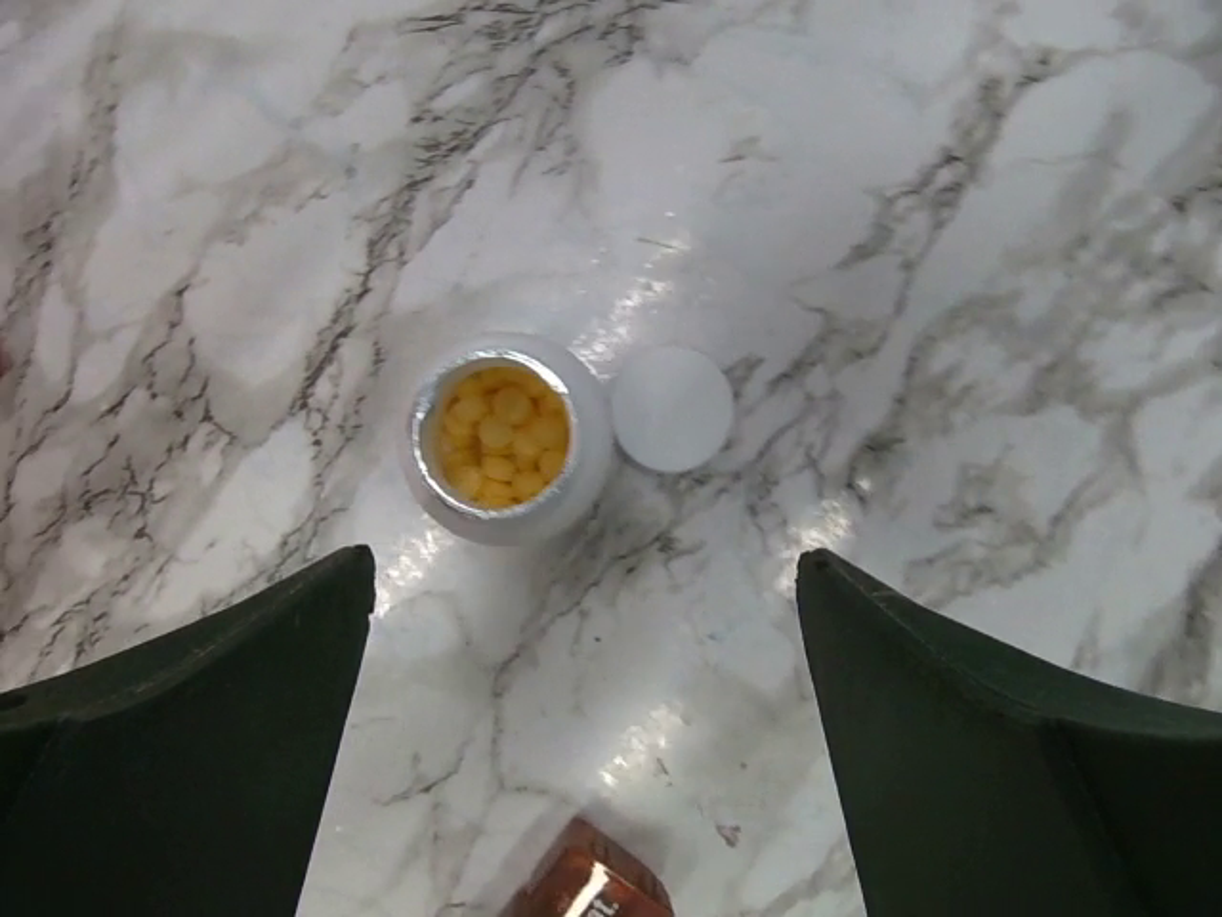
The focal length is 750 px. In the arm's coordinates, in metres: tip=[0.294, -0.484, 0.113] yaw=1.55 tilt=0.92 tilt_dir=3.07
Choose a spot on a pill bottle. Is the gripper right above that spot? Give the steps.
Pill bottle: pixel (489, 469)
Going straight down, the gripper lands at: (576, 540)
Offset right in the picture ~ -0.019 m
Offset up in the picture ~ 0.020 m
Picture right, in the arm's axes = (cos(yaw), sin(yaw)) = (cos(1.55), sin(1.55)) = (0.021, 1.000)
Picture up, in the arm's axes = (-sin(yaw), cos(yaw)) = (-1.000, 0.021)
Move = offset right * picture right + offset up * picture up = -0.019 * (0.021, 1.000) + 0.020 * (-1.000, 0.021) = (-0.020, -0.019) m
New position = tip + move = (0.294, -0.484) + (-0.020, -0.019) = (0.274, -0.503) m
Distance to move = sqrt((-0.020)**2 + (-0.019)**2) = 0.028 m
Lined up (within 0.02 m)? 0.028 >= 0.02, so no
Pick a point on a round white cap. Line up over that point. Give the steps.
Round white cap: pixel (673, 400)
Going straight down, the gripper lands at: (576, 540)
Offset right in the picture ~ 0.030 m
Offset up in the picture ~ 0.045 m
Picture right, in the arm's axes = (cos(yaw), sin(yaw)) = (cos(1.55), sin(1.55)) = (0.021, 1.000)
Picture up, in the arm's axes = (-sin(yaw), cos(yaw)) = (-1.000, 0.021)
Move = offset right * picture right + offset up * picture up = 0.030 * (0.021, 1.000) + 0.045 * (-1.000, 0.021) = (-0.044, 0.031) m
New position = tip + move = (0.294, -0.484) + (-0.044, 0.031) = (0.250, -0.453) m
Distance to move = sqrt((-0.044)**2 + 0.031**2) = 0.054 m
Lined up to begin with (within 0.02 m)? 0.054 >= 0.02, so no
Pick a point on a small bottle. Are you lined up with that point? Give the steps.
Small bottle: pixel (587, 877)
Going straight down, the gripper lands at: (576, 540)
Offset right in the picture ~ 0.003 m
Offset up in the picture ~ -0.096 m
Picture right, in the arm's axes = (cos(yaw), sin(yaw)) = (cos(1.55), sin(1.55)) = (0.021, 1.000)
Picture up, in the arm's axes = (-sin(yaw), cos(yaw)) = (-1.000, 0.021)
Move = offset right * picture right + offset up * picture up = 0.003 * (0.021, 1.000) + (-0.096) * (-1.000, 0.021) = (0.096, 0.001) m
New position = tip + move = (0.294, -0.484) + (0.096, 0.001) = (0.390, -0.483) m
Distance to move = sqrt(0.096**2 + 0.001**2) = 0.096 m
Lined up (within 0.02 m)? 0.096 >= 0.02, so no
